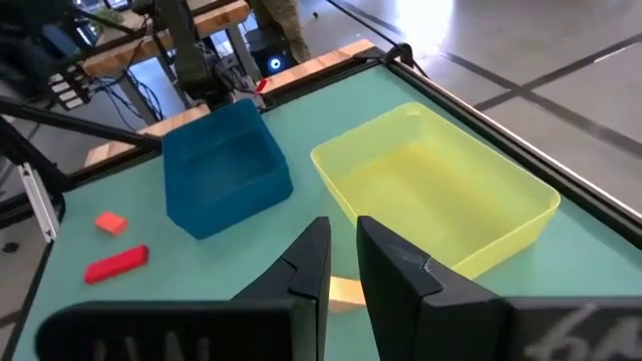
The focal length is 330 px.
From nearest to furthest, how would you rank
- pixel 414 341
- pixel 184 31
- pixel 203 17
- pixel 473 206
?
pixel 414 341
pixel 473 206
pixel 184 31
pixel 203 17

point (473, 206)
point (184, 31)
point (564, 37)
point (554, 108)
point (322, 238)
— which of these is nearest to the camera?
point (322, 238)

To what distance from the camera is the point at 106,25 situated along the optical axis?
64.50 inches

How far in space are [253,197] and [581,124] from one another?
72.55 inches

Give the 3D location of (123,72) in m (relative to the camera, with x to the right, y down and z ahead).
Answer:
(-0.940, -0.516, 1.565)

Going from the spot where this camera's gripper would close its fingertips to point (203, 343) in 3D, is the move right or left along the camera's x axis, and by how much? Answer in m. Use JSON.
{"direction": "left", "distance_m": 0.023}

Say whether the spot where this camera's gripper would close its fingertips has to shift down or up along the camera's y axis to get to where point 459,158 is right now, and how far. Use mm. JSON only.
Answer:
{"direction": "up", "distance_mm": 47}

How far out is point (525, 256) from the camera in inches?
14.02

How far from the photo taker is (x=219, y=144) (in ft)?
2.200

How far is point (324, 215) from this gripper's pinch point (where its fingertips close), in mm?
364

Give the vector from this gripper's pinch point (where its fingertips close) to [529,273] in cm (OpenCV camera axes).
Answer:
(21.2, 8.0, 23.3)

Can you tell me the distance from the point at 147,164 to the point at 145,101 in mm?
1203

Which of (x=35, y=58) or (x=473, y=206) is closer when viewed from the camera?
(x=473, y=206)

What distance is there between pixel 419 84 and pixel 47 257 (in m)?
0.736

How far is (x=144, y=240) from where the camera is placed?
0.528 metres

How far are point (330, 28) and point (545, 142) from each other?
99.25 inches

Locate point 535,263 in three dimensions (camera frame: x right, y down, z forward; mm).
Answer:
(232, 90, 348)

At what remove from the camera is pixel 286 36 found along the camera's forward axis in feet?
6.803

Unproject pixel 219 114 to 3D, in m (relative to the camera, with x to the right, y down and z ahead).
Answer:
(-0.196, -0.128, 0.643)

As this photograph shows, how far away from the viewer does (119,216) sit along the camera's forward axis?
0.587m

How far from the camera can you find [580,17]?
7.689ft

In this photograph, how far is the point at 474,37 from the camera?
100.33 inches

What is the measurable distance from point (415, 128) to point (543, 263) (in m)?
0.257

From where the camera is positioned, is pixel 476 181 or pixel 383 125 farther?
pixel 383 125

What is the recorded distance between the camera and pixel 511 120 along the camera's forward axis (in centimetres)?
177.1

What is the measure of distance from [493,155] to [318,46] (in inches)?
121.03
